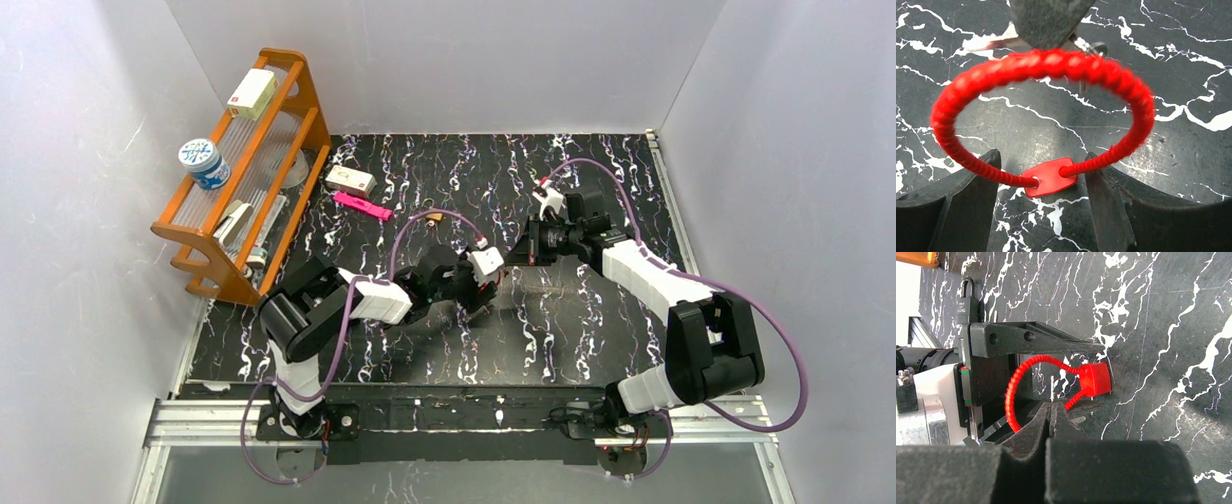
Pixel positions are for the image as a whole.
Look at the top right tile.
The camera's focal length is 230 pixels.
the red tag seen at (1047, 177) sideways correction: right: 0.4 centimetres
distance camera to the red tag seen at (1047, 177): 13.7 centimetres
